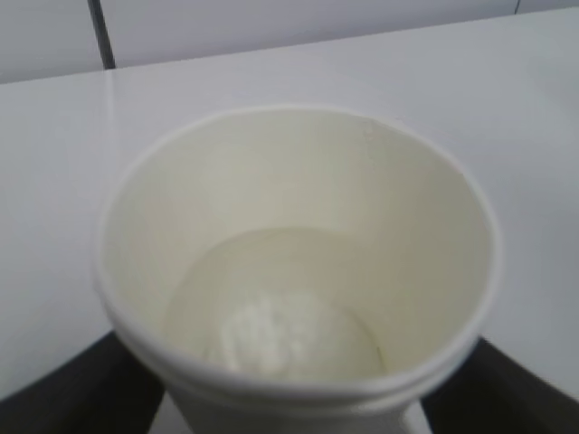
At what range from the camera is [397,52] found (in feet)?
1.137

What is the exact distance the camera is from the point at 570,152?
0.244m

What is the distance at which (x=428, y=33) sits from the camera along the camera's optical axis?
380 millimetres

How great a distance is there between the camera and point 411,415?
5.16 inches

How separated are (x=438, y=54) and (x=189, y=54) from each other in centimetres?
19.1

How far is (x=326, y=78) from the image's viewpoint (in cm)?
30.8

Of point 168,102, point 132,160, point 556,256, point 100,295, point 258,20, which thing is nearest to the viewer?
point 100,295

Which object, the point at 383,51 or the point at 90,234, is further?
the point at 383,51

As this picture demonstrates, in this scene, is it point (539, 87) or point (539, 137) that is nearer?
point (539, 137)

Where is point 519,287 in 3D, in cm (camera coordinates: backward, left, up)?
(-16.9, -8.7, -3.2)

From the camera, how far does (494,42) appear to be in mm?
370

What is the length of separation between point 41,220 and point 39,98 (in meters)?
0.118

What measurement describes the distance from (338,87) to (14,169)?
19.5 cm

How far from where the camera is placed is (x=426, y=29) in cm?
38.8

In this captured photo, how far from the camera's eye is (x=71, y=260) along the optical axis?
17.3cm

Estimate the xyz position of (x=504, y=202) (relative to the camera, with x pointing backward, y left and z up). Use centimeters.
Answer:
(-20.9, -10.0, 0.0)

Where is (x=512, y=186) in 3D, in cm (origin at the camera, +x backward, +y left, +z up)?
(-21.9, -10.9, 0.8)

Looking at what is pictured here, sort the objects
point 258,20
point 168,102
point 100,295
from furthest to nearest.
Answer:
1. point 258,20
2. point 168,102
3. point 100,295

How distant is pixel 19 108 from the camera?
0.862 ft

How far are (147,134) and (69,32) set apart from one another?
11.4 cm

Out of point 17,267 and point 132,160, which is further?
point 132,160

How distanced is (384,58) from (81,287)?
0.268m

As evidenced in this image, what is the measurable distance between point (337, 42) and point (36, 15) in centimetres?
21.4
